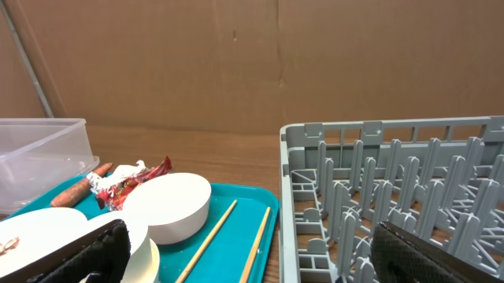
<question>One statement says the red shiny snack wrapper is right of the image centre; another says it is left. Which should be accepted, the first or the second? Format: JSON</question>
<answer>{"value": "the second"}</answer>
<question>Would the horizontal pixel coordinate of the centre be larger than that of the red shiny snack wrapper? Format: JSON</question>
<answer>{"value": "yes"}</answer>
